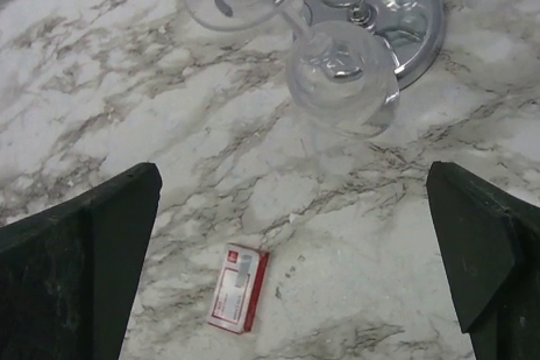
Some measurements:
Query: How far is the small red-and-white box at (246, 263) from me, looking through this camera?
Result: Roughly 40.2 centimeters from the viewpoint.
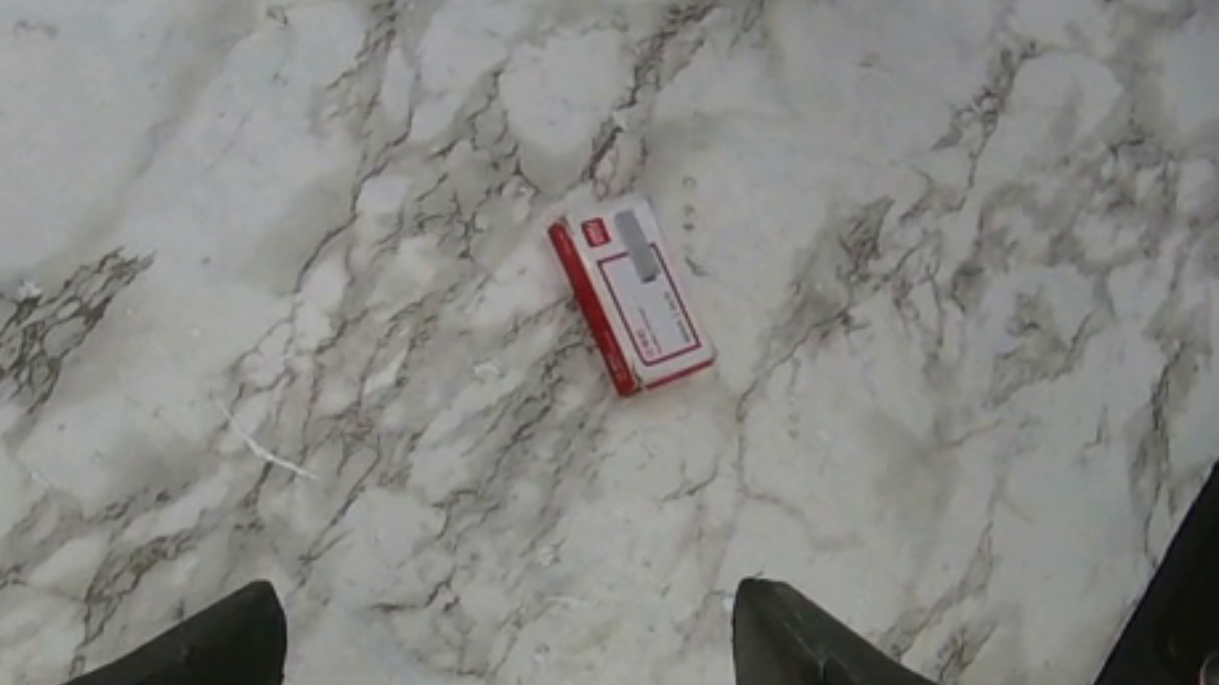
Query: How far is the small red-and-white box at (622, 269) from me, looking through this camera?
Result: Roughly 37.9 centimeters from the viewpoint.
